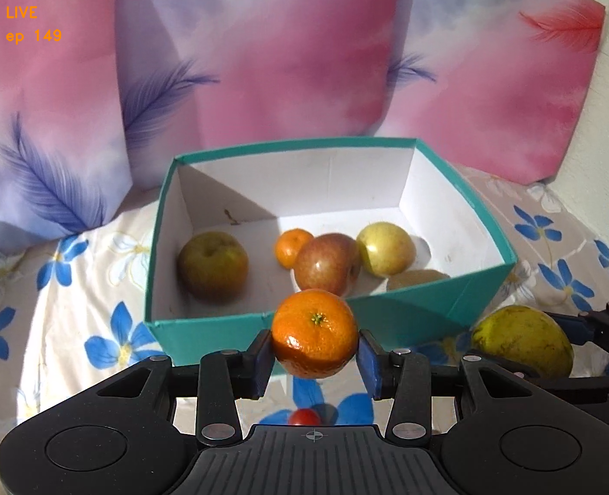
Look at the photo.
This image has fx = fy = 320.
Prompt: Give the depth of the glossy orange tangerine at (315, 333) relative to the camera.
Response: 12.5 centimeters

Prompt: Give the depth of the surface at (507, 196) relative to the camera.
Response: 47.2 centimeters

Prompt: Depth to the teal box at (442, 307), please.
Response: 23.6 centimeters

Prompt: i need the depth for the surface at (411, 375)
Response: 8.5 centimeters

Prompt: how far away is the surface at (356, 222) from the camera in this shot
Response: 40.4 centimeters

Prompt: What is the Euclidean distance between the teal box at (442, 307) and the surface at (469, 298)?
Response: 2.7 centimeters

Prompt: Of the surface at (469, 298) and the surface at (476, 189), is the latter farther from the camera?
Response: yes

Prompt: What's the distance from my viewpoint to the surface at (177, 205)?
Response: 32.4 centimeters

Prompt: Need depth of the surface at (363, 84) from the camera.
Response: 46.1 centimeters

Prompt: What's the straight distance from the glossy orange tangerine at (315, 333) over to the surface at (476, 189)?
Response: 47.0 centimeters

